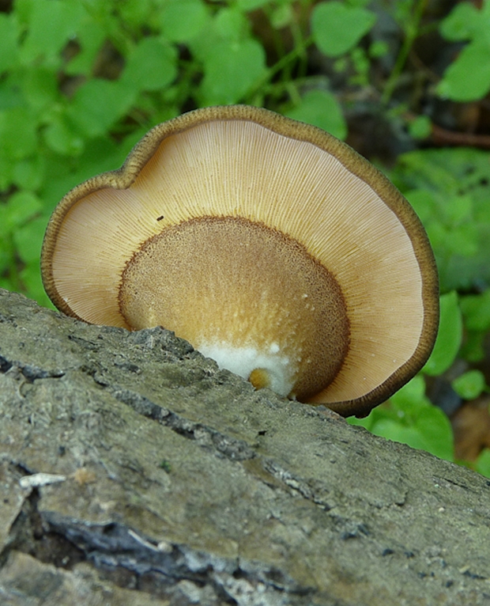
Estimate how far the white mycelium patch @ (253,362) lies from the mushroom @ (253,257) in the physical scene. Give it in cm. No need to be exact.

Somewhere around 2 centimeters.

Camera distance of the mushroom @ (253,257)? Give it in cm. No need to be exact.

Roughly 18 centimeters from the viewpoint.

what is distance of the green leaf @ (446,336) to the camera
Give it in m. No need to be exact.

0.24 meters from the camera.

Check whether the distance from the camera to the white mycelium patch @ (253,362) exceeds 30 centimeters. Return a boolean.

false

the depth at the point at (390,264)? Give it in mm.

I'd say 178 millimeters.

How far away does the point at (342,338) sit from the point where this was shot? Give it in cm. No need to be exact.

That's 19 centimeters.

